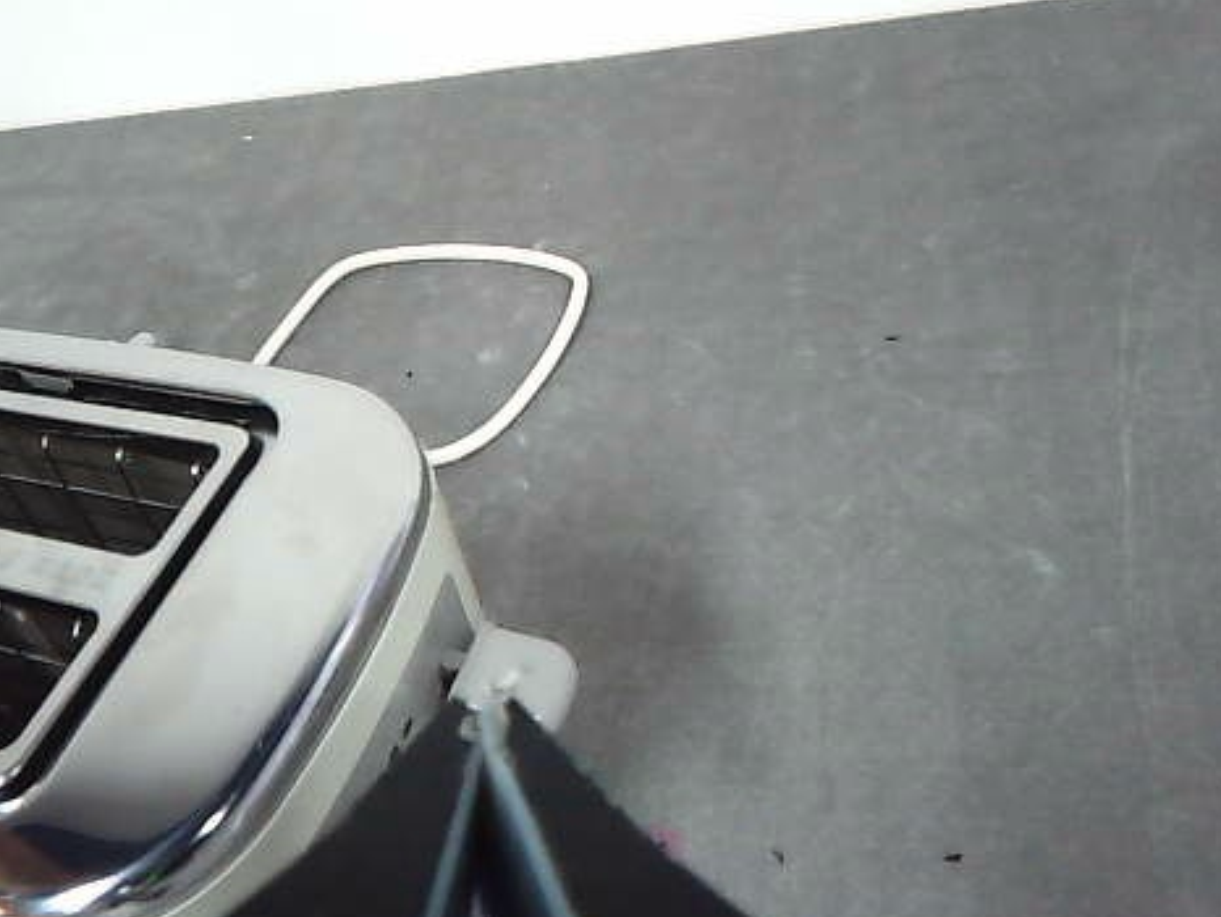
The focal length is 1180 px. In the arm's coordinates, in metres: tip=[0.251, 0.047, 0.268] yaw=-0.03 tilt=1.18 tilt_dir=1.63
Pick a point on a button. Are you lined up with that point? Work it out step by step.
Button: at (514, 666)
Going straight down, the gripper lands: below the image
Error right in the image ≈ -0.019 m
Error up in the image ≈ 0.100 m
Image right, in the arm's axes = (cos(yaw), sin(yaw)) = (cos(-0.03), sin(-0.03)) = (1.000, -0.030)
Image up, in the arm's axes = (-sin(yaw), cos(yaw)) = (0.030, 1.000)
Move = error right × image right + error up × image up = -0.019 × (1.000, -0.030) + 0.100 × (0.030, 1.000) = (-0.016, 0.101) m
Goal = tip + move = (0.251, 0.047) + (-0.016, 0.101) = (0.235, 0.148) m
Distance to move = √((-0.016)² + 0.101²) = 0.102 m
Lined up (within 0.02 m)? 0.102 ≥ 0.02, so no
